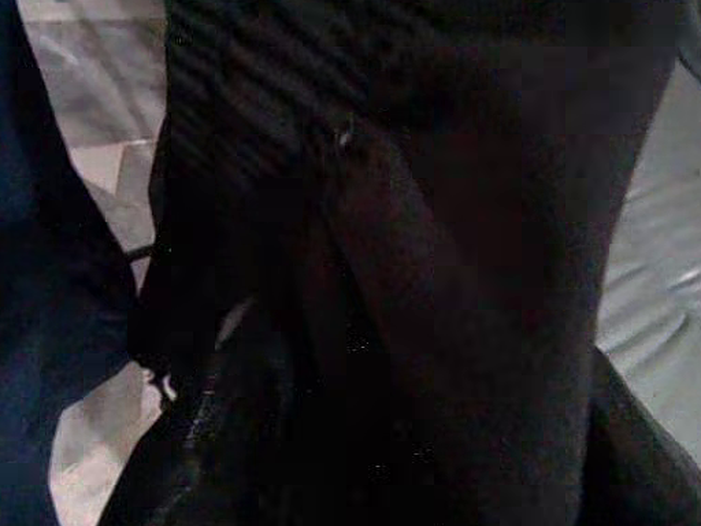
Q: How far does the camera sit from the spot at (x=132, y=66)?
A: 0.997 m
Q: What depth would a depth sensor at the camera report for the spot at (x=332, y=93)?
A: 0.072 m
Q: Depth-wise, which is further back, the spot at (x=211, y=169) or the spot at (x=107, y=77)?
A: The spot at (x=107, y=77)
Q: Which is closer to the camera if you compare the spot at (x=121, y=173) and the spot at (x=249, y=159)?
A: The spot at (x=249, y=159)
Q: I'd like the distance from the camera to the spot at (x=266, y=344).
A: 0.075 m
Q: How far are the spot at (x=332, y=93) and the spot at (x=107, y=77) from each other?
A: 1.037 m
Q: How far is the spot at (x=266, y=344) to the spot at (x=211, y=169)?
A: 0.038 m
